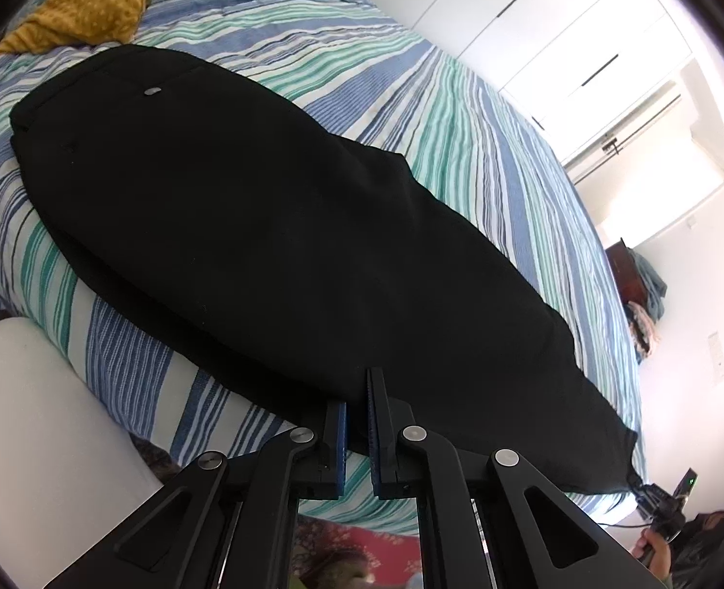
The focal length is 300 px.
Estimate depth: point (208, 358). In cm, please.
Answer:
11.6cm
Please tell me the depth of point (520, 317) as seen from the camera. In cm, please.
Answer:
23.2cm
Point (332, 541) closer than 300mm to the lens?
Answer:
no
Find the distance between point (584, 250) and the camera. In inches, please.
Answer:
24.1in
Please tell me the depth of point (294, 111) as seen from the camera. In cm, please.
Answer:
18.0cm
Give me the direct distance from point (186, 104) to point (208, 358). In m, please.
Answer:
0.155m
